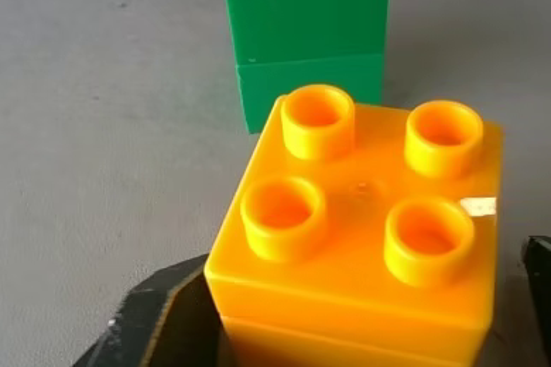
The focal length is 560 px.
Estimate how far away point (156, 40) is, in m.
0.153
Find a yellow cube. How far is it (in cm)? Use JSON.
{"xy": [362, 274], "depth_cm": 6.9}
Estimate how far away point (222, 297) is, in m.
0.072
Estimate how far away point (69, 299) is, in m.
0.104
